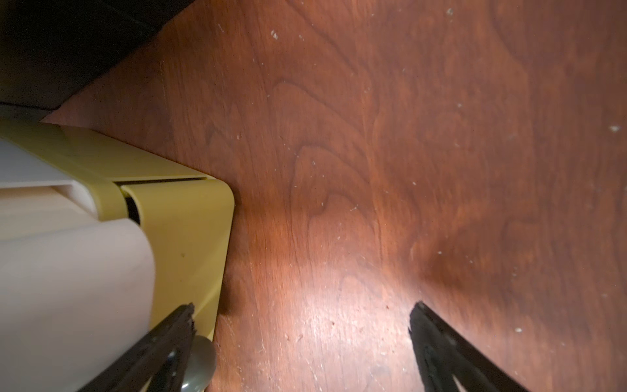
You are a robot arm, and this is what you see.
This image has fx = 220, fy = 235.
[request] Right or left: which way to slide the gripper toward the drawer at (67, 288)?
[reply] left
